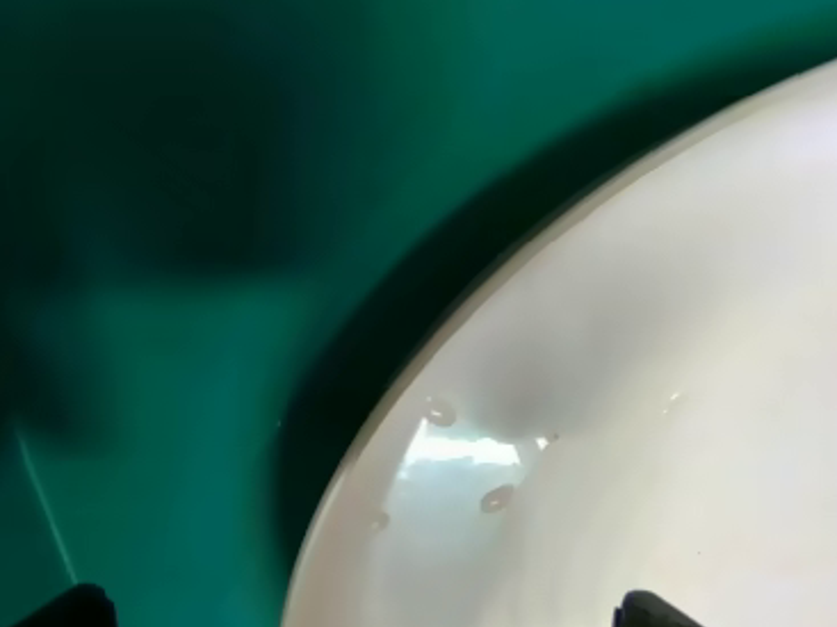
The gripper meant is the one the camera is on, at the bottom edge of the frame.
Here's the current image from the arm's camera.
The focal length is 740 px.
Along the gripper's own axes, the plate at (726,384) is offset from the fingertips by 5.9 centimetres to the right, 1.7 centimetres up and 3.4 centimetres forward.
